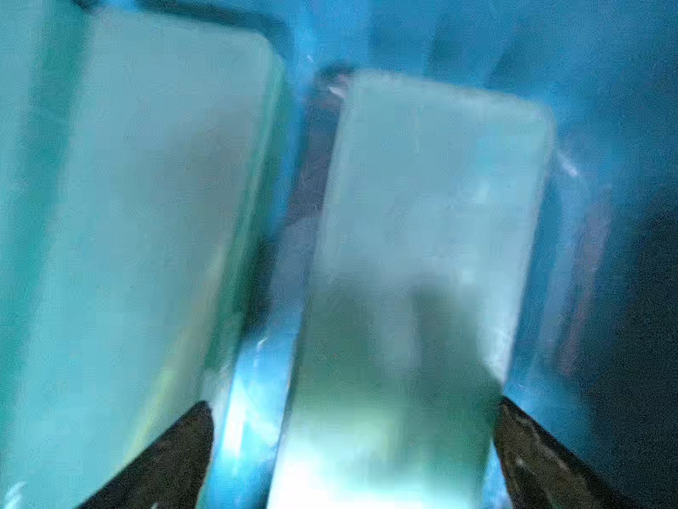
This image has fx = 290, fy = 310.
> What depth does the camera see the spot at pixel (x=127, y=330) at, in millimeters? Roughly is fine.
Roughly 100 millimeters.
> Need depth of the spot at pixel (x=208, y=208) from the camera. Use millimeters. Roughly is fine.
That's 97 millimeters.
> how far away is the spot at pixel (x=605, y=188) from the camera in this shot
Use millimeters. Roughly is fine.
Roughly 104 millimeters.
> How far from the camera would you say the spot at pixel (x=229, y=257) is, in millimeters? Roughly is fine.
Estimated at 95 millimeters.
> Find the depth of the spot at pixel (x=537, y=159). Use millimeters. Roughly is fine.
It's 89 millimeters away.
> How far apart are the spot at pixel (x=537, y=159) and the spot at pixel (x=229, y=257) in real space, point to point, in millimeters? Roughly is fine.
About 104 millimeters, straight-line.
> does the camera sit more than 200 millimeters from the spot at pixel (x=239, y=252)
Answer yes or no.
No
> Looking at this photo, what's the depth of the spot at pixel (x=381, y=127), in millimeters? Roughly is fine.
About 95 millimeters from the camera.
